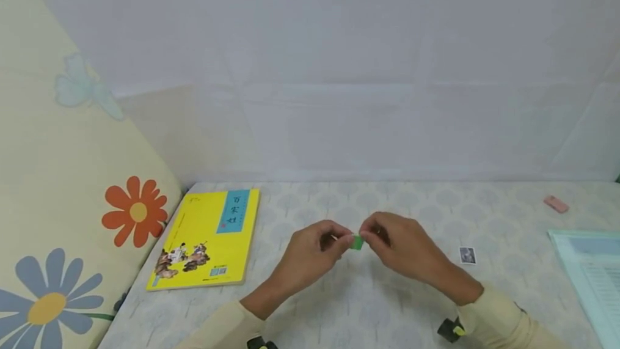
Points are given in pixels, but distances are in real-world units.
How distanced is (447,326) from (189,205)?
0.56m

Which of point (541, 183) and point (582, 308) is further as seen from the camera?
point (541, 183)

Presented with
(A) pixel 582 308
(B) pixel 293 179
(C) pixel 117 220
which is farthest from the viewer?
(B) pixel 293 179

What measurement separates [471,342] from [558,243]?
282 mm

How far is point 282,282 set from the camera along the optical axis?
0.38m

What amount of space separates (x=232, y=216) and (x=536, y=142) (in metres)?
0.65

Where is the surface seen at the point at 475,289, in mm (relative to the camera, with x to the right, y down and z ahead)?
(209, 161, 343)

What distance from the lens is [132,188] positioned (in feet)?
1.95

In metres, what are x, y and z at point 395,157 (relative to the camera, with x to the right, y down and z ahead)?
(0.189, -0.042, 0.642)

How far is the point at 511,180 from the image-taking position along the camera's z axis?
62.5 cm

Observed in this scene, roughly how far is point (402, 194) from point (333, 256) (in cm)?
31.2

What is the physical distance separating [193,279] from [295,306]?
191 mm

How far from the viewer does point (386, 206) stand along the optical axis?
63.4 centimetres

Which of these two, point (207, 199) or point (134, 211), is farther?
point (207, 199)

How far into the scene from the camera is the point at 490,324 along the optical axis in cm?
31.9

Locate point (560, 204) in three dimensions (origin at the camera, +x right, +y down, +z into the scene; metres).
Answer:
(0.534, 0.068, 0.562)

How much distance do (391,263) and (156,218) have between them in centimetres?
49.7

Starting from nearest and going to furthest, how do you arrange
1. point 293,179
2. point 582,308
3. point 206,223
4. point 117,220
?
1. point 582,308
2. point 117,220
3. point 206,223
4. point 293,179

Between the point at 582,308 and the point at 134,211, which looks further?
the point at 134,211

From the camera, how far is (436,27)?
0.46m

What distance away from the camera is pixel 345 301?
48.4 centimetres

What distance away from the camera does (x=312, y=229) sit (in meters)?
0.43

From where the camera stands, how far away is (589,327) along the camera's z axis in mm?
392
